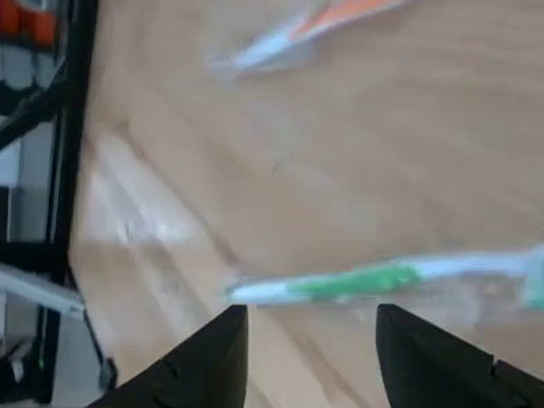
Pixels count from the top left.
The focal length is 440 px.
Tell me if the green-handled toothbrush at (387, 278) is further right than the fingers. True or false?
true

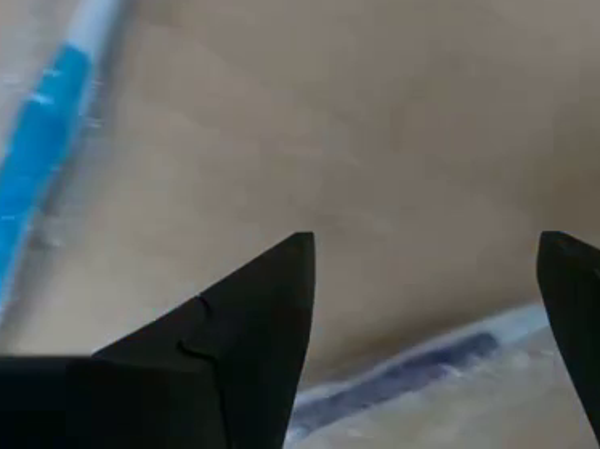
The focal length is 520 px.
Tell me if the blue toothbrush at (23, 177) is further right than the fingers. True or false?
false

